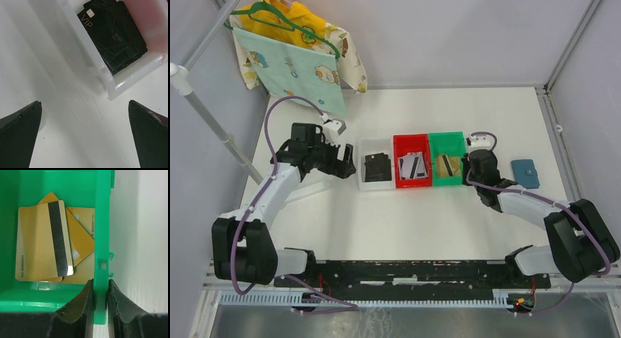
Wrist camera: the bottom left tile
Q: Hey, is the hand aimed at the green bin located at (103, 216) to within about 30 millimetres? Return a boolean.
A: False
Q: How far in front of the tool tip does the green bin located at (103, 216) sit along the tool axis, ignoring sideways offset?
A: Approx. 21 millimetres.
